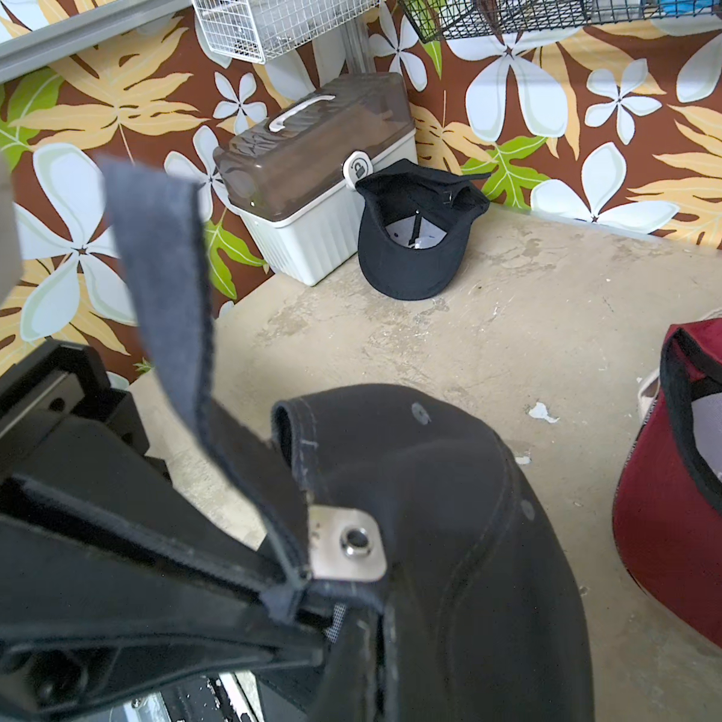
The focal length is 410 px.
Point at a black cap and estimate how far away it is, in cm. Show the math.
Position in the image: (403, 191)
Edge pixels: (402, 299), (428, 168)
Apparent size = sqrt((428 - 402)^2 + (299 - 168)^2) = 134 px
Real size: about 21.1 cm
Depth = focal length * real size / apparent size = 410 * 21.1 / 134 = 64.6 cm
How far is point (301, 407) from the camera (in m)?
0.12
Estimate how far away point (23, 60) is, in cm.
48.2
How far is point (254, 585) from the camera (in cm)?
9.4
